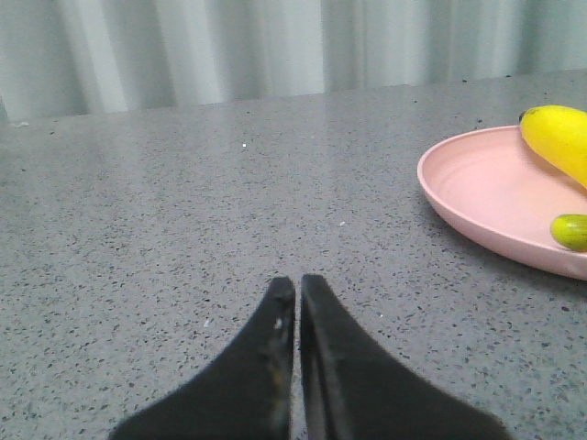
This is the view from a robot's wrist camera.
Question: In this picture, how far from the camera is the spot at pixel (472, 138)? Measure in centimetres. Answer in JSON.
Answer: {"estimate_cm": 36.3}

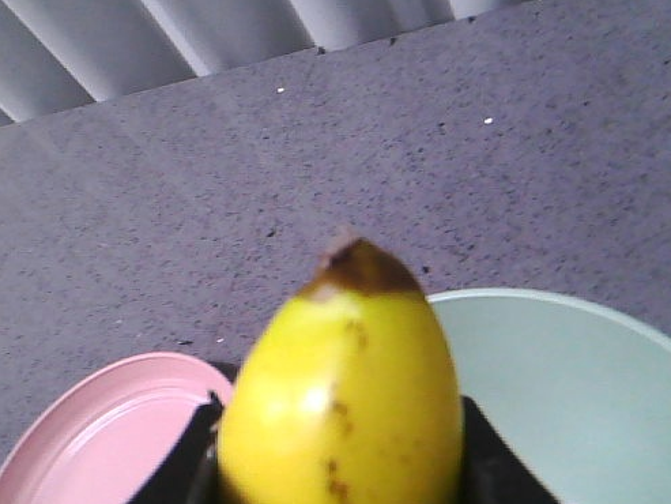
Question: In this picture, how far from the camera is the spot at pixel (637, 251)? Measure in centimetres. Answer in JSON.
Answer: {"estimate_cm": 34.8}

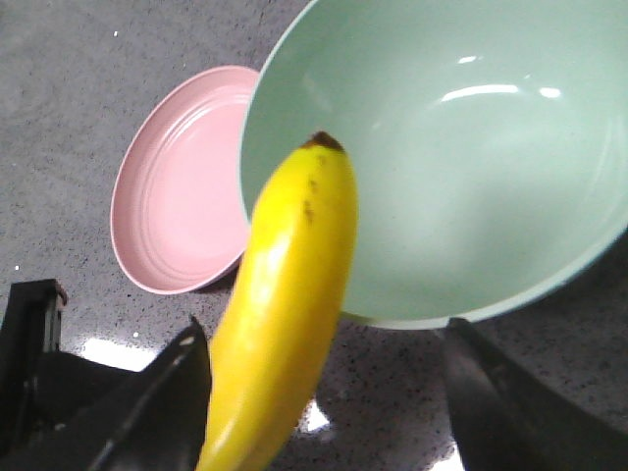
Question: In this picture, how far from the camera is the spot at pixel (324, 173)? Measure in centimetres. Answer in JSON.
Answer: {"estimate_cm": 16.7}

